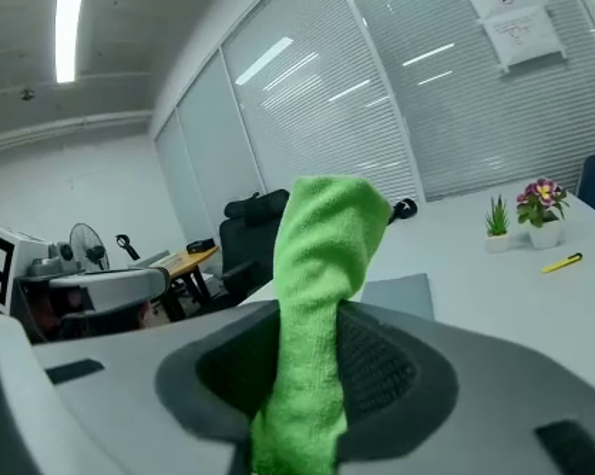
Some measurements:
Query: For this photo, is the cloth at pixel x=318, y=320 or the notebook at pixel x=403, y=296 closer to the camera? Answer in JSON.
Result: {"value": "cloth"}
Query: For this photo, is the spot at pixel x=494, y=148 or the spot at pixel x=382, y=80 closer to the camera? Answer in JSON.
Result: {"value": "spot at pixel x=494, y=148"}
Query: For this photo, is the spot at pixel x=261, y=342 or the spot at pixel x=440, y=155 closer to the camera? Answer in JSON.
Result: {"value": "spot at pixel x=261, y=342"}
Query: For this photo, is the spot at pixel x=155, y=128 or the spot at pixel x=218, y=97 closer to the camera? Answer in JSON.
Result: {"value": "spot at pixel x=218, y=97"}
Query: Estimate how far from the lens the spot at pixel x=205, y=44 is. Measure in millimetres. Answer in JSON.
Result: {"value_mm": 1372}
